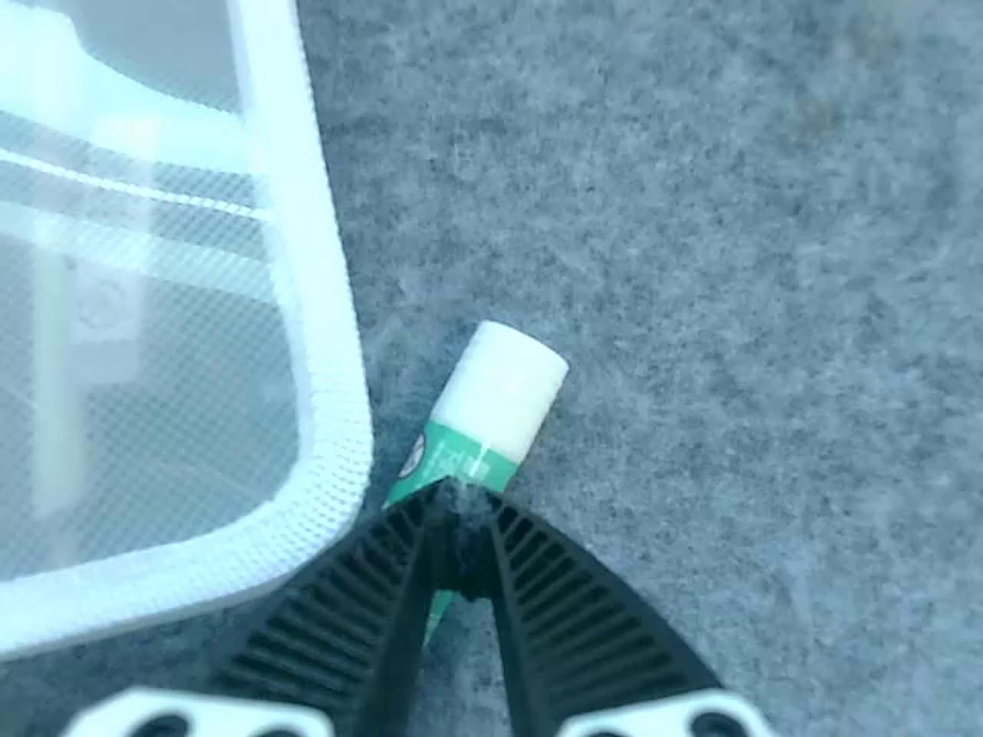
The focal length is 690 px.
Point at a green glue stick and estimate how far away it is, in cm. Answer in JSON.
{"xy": [489, 403], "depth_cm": 12.9}
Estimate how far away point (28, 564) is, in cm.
13.9
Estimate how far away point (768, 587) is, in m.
0.135
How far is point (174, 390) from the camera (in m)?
0.142
